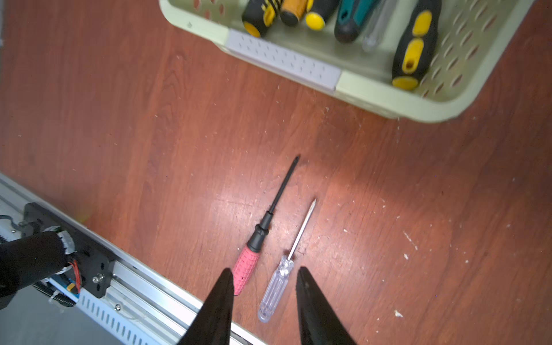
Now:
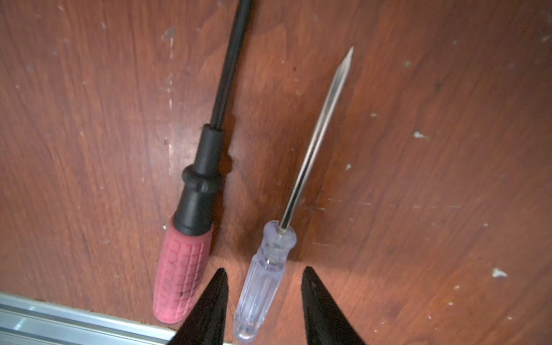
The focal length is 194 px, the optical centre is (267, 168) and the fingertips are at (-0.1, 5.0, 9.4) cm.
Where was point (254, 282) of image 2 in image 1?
[273, 285]
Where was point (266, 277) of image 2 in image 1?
[278, 282]
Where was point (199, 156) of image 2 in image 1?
[262, 221]
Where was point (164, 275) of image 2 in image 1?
[238, 266]
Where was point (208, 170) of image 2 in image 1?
[265, 227]
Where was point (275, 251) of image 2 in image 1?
[284, 269]
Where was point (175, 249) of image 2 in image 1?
[246, 256]
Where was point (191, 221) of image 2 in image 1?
[255, 246]
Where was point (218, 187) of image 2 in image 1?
[266, 234]
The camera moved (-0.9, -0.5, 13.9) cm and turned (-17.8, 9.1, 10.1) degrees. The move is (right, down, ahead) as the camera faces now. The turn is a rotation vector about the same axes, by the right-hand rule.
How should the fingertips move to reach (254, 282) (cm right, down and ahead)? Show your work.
Match in image 1: (273, 285)
Lens distortion: small, but non-square pixels can throw off triangulation
Depth by eye ≈ 9.7 cm
Right of the camera ≈ -0.6 cm
Down from the camera ≈ 5.4 cm
Offset = (right, down, depth) − fingertips = (-0.6, 5.4, 9.7) − (-0.1, 5.0, 9.4) = (-0.5, 0.4, 0.3) cm
Between the fingers? yes
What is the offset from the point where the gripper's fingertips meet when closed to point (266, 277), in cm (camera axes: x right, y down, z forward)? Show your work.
Match in image 1: (278, 282)
Lens distortion: small, but non-square pixels can throw off triangulation
Depth by eye ≈ 9.4 cm
Right of the camera ≈ 0.0 cm
Down from the camera ≈ 5.0 cm
Offset = (right, down, depth) − fingertips = (0.0, 5.0, 9.4) − (-0.1, 5.0, 9.4) = (0.1, 0.0, 0.0) cm
Between the fingers? yes
